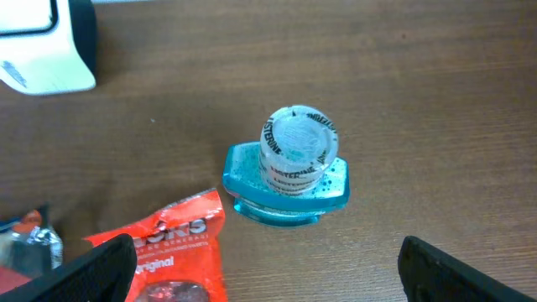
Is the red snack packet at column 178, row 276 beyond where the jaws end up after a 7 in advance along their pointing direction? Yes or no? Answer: no
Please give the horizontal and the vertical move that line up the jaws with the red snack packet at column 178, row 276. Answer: The offset is 2.7 in left and 4.2 in down.
